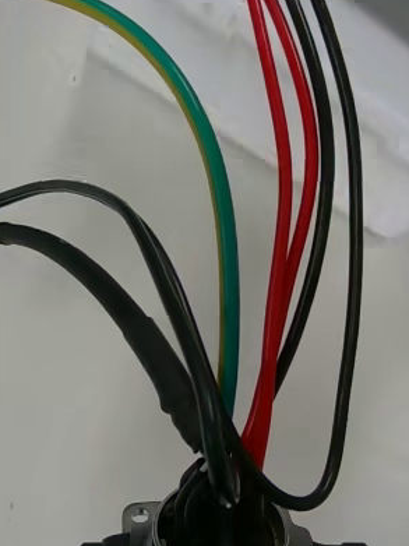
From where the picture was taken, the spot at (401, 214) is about 0.340 m away.
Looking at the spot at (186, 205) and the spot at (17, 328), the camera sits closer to the spot at (17, 328).
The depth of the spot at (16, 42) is 0.320 m.
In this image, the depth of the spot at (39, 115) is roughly 0.310 m.
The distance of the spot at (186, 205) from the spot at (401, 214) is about 0.135 m.
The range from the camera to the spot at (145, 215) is 0.312 m.
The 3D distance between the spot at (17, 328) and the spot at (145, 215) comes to 0.093 m.
